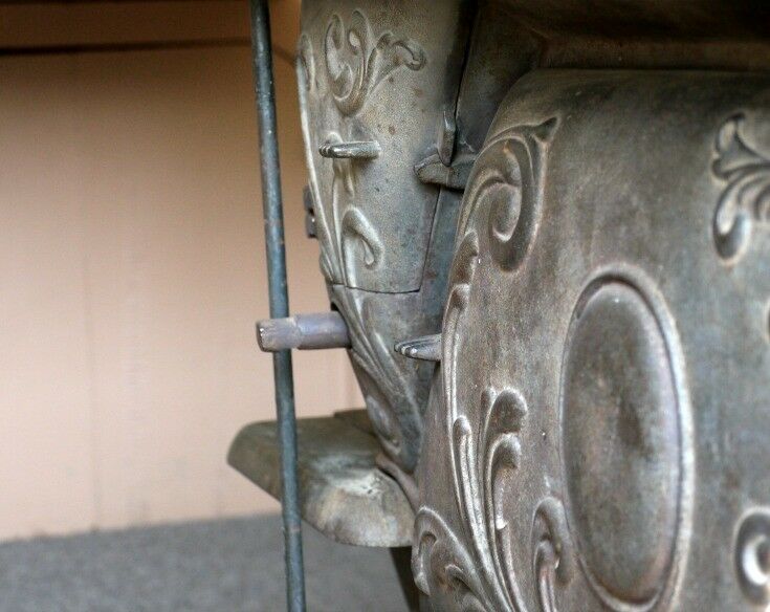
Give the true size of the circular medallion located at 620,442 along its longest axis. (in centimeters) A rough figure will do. 13 cm.
